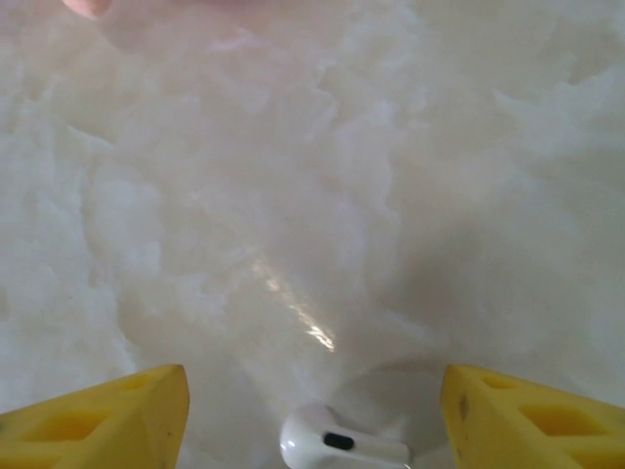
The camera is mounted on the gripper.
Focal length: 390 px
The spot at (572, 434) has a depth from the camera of 3 inches.
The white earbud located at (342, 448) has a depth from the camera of 4 inches.
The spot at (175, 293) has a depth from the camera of 5 inches.
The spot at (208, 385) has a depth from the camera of 4 inches.
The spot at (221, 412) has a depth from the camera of 4 inches.
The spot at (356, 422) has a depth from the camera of 4 inches.
